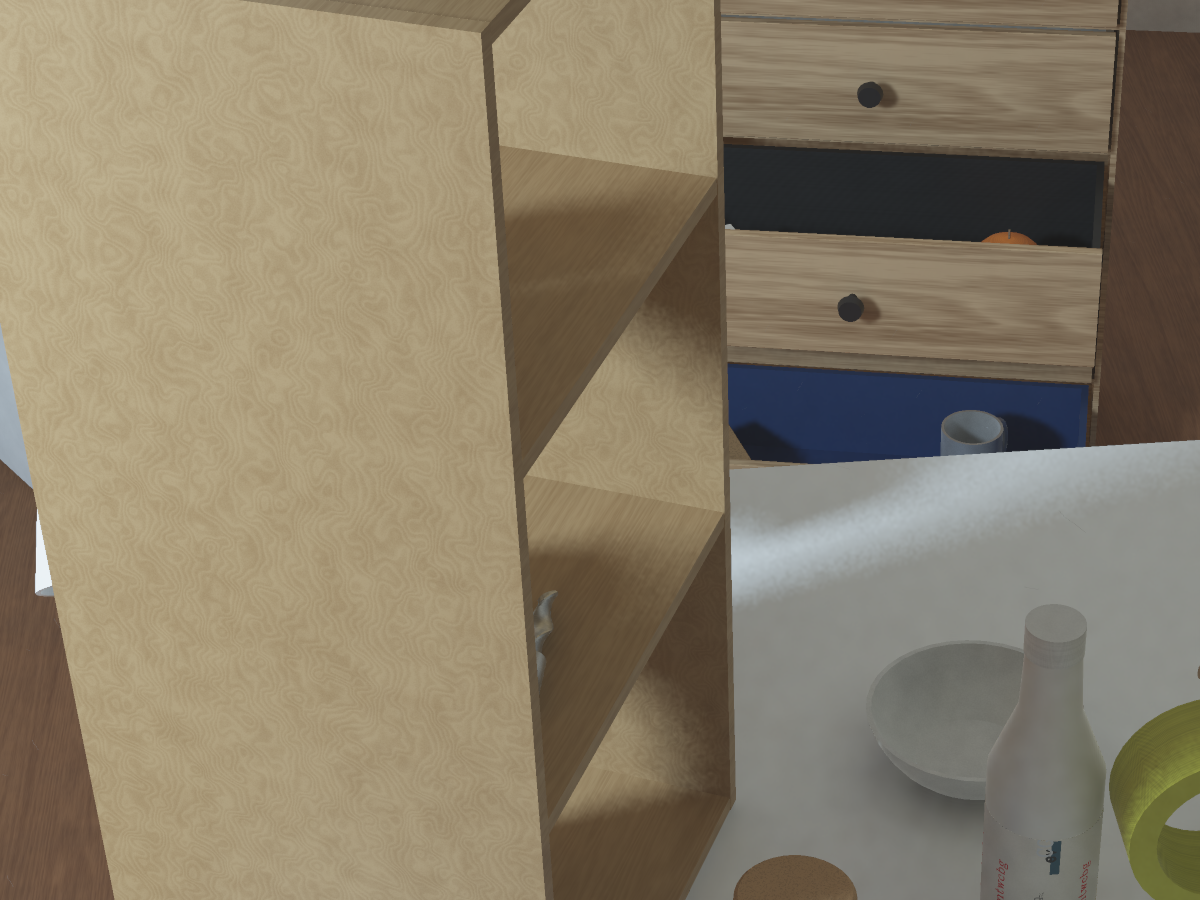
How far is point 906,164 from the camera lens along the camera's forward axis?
3015 mm

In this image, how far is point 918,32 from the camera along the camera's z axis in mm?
2879

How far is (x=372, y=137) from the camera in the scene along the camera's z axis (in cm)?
107.6

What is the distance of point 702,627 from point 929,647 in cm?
18.6

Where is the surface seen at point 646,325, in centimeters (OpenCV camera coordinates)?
(2.4, -6.4, 141.0)

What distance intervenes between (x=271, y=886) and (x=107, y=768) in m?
0.10

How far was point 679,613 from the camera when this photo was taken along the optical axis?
4.960 feet

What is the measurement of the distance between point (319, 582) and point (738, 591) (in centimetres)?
56.9

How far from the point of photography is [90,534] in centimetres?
126.1

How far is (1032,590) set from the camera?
1740 millimetres

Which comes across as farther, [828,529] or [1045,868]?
[828,529]

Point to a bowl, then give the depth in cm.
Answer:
(945, 712), 163.5 cm

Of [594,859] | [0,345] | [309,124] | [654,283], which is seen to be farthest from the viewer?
[0,345]

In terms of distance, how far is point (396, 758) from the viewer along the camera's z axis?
50.01 inches

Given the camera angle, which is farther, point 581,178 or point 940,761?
point 940,761

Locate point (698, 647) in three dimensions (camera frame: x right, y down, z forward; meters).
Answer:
(0.054, 0.109, 1.521)

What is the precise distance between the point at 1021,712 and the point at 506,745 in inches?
11.23

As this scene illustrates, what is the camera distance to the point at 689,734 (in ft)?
5.12
